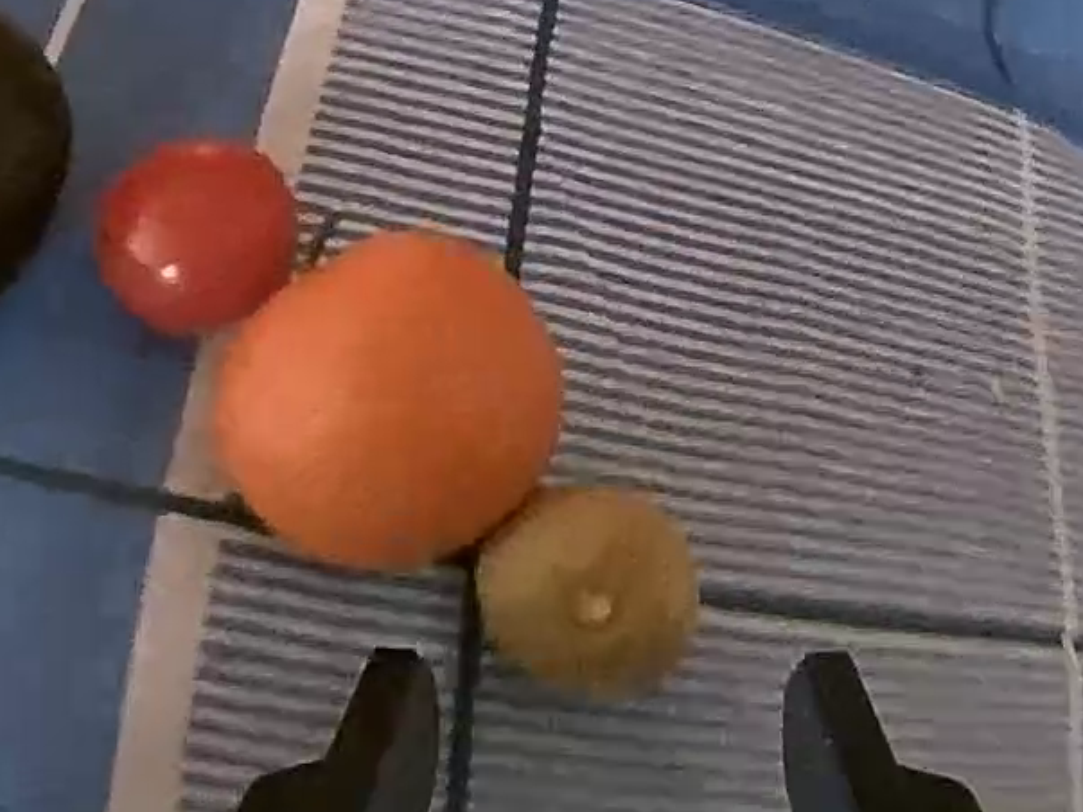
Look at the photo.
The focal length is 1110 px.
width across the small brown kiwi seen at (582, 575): 2.5 cm.
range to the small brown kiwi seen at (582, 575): 11.9 cm.
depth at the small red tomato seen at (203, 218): 12.4 cm.
